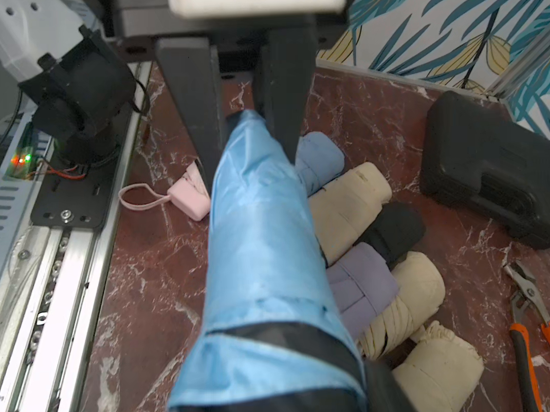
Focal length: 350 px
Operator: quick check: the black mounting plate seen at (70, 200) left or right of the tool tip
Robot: Left.
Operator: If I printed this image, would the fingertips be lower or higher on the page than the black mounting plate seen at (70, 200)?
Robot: Lower.
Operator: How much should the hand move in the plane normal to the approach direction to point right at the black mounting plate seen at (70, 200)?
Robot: 0.256 metres to the left, then 0.103 metres down.
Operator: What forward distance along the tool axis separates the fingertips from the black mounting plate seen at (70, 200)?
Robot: 0.278 metres.
